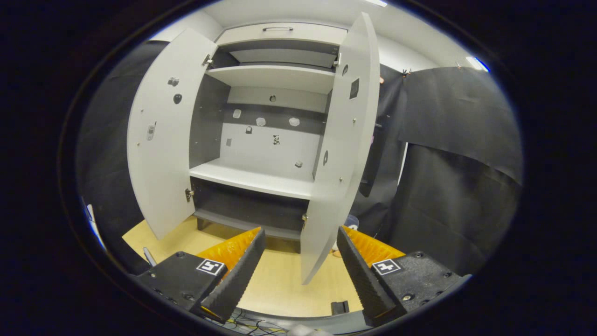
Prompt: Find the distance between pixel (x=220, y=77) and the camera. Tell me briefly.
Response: Estimated at 0.435m.

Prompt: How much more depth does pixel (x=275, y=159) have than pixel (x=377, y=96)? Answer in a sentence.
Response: My estimate is 0.548m.

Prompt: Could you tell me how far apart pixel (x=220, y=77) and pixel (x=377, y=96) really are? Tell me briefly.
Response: Roughly 0.609m.

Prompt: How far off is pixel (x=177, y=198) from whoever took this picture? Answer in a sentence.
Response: Pixel (x=177, y=198) sits about 0.400m away.

